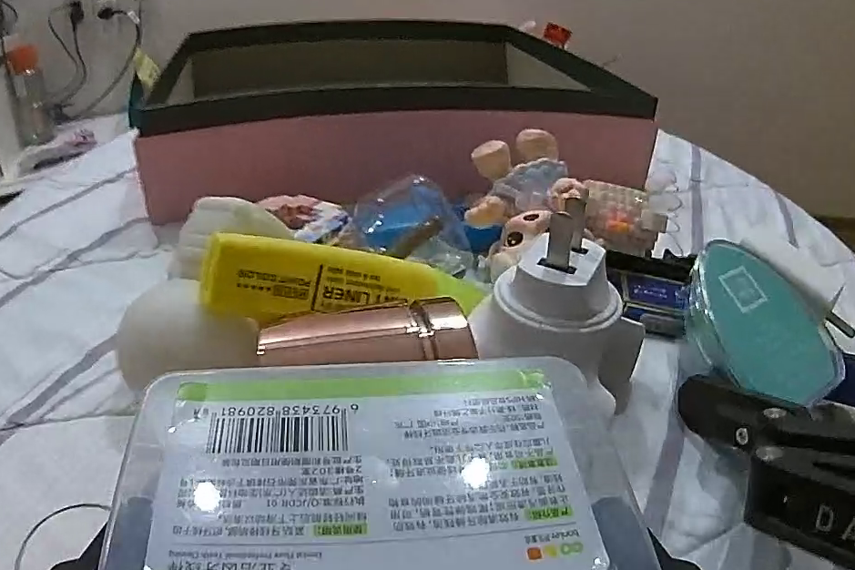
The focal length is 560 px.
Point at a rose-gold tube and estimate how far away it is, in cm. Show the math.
Pixel: (375, 331)
Edge pixels: (258, 336), (470, 327)
Span in the image = sqrt((470 - 258)^2 + (336 - 327)^2) = 212 px
True span: about 5.2 cm
Distance = focal length * true span / span in the image = 560 * 5.2 / 212 = 13.7 cm
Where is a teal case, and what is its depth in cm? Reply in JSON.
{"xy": [758, 322], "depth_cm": 15.7}
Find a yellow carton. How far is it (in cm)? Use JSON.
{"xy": [293, 286], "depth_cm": 15.1}
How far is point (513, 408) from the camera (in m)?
0.099
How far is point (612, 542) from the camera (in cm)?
8.0
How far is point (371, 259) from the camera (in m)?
0.160
